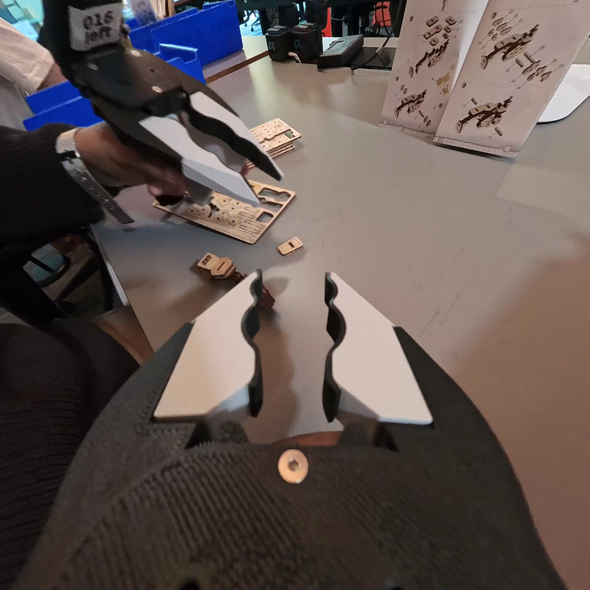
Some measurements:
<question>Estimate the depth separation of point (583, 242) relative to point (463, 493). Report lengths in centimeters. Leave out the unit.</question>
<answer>14.2</answer>
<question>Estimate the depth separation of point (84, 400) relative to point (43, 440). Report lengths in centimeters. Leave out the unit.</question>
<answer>3.6</answer>
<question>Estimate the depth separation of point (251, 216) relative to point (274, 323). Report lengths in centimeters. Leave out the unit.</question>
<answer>8.2</answer>
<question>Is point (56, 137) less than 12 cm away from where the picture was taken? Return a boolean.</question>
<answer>False</answer>
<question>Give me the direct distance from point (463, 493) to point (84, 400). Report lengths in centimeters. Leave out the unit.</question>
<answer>23.9</answer>
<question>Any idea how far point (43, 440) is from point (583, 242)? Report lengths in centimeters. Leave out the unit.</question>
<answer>39.9</answer>
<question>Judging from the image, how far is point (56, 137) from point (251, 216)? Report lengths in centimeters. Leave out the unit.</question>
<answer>18.8</answer>
